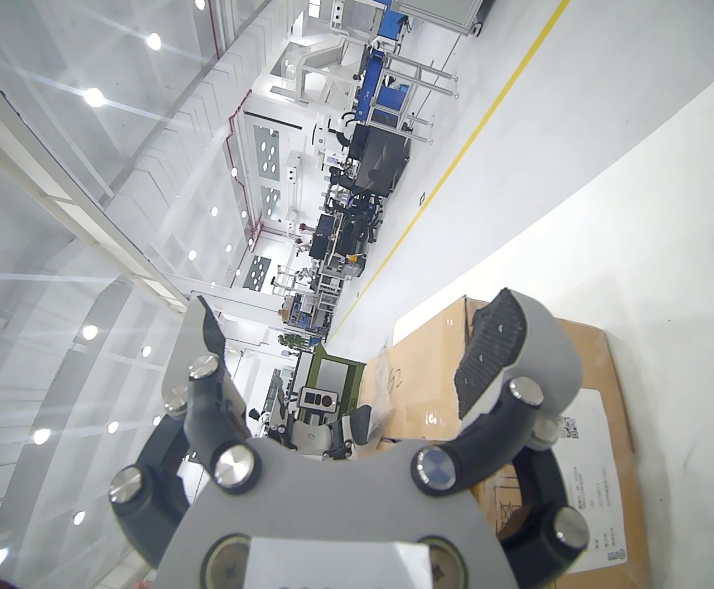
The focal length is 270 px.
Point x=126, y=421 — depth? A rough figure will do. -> 463 centimetres.
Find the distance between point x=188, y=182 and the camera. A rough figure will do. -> 477 centimetres.
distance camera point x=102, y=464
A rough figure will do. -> 411 centimetres.
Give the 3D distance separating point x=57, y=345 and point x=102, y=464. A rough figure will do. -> 223 centimetres.
